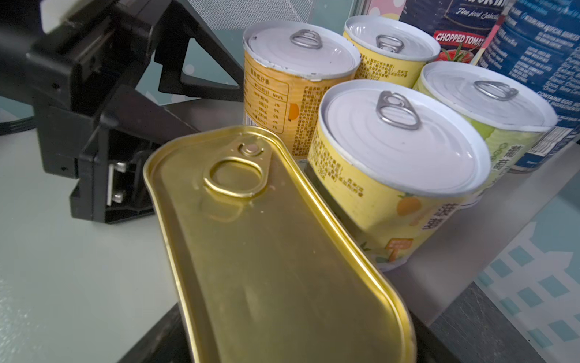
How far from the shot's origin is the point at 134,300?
0.11 metres

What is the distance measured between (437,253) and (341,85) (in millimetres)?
105

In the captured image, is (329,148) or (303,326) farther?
(329,148)

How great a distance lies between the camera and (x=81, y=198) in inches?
4.28

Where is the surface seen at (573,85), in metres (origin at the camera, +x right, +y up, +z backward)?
(0.175, 0.055, -0.151)

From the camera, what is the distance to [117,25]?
4.88 inches

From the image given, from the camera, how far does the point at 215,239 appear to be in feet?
0.25

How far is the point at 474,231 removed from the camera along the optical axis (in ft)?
0.52

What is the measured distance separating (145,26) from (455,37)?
228 mm

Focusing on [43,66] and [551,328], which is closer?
[43,66]

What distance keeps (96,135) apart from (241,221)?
0.07 metres

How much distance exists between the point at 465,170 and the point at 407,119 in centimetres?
3.4

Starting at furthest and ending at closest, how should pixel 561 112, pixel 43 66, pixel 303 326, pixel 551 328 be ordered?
pixel 551 328, pixel 561 112, pixel 43 66, pixel 303 326

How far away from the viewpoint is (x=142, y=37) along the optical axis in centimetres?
12.8

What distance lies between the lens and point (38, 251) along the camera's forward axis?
11.3cm

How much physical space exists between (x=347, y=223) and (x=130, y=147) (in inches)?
3.77

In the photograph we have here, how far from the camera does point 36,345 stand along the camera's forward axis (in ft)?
0.30

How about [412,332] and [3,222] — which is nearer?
[412,332]

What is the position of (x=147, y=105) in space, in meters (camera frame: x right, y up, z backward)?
(-0.059, 0.029, -0.100)

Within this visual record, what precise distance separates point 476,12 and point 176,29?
0.744 feet

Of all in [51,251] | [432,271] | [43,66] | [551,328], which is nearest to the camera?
[43,66]

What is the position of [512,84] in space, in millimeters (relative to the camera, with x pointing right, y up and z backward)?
(147, 60, -161)

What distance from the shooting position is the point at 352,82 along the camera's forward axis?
0.13 meters
